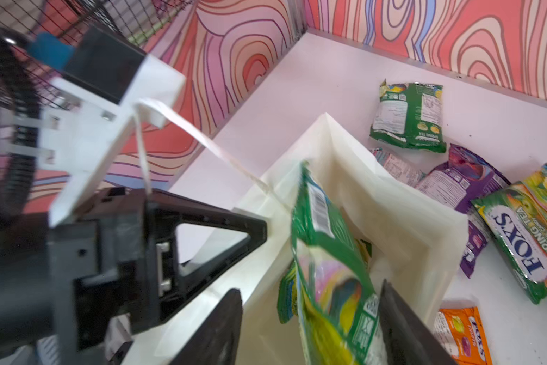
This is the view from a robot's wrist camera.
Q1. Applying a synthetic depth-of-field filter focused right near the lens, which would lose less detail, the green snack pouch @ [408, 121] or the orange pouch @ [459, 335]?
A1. The orange pouch.

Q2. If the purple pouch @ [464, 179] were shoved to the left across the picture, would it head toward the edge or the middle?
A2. The middle.

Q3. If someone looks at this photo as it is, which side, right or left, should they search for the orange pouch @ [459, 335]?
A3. Right.

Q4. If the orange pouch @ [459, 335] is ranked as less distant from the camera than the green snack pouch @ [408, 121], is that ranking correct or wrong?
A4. Correct.

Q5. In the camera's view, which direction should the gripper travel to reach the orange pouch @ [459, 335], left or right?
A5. Right.

